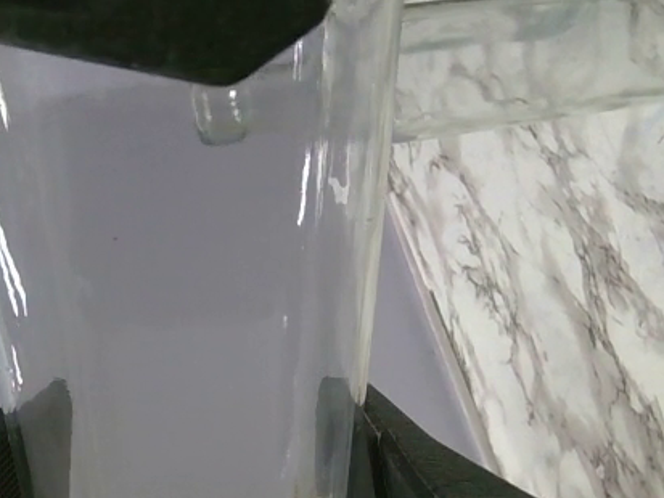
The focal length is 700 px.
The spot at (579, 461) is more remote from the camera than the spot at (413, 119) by 23 cm.
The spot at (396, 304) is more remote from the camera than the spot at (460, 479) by 66 cm.
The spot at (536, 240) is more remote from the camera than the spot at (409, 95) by 25 cm.
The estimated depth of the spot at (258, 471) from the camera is 9 cm.
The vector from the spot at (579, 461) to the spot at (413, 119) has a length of 35 cm.
